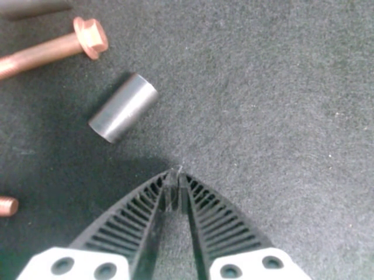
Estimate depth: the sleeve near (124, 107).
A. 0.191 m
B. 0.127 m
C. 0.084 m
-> B
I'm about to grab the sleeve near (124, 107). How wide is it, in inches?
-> 0.7 in
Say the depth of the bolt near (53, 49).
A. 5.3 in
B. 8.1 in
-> A
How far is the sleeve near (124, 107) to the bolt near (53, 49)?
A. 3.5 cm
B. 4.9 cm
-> B
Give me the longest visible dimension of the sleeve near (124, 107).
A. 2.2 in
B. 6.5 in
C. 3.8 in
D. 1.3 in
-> D
